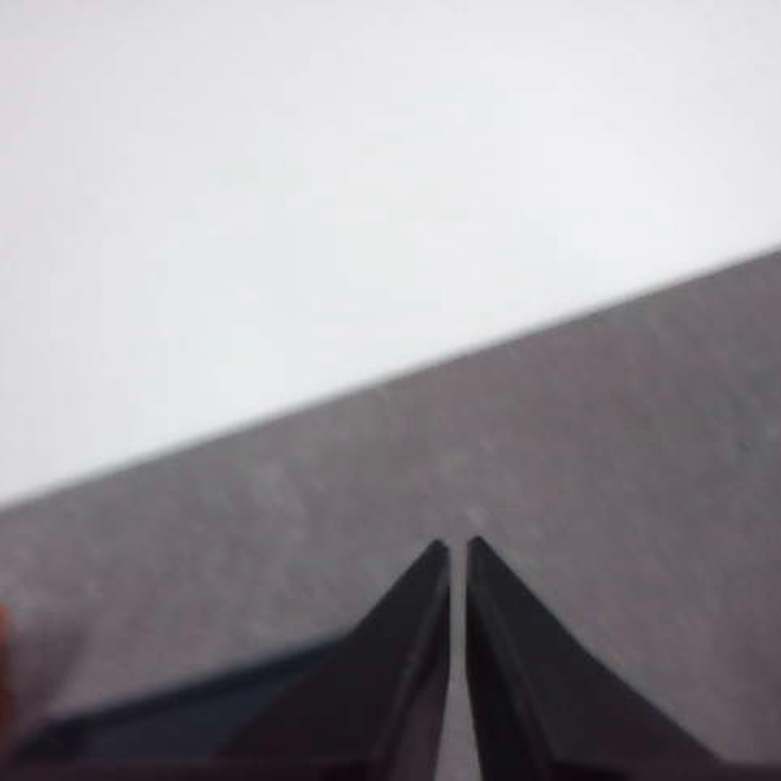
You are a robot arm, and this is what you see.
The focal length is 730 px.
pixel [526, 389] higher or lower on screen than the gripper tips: higher
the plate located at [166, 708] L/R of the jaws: left
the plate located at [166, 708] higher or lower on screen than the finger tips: lower
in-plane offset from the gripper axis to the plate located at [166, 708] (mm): left by 174, then down by 271
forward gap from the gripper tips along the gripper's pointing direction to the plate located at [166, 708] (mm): 243
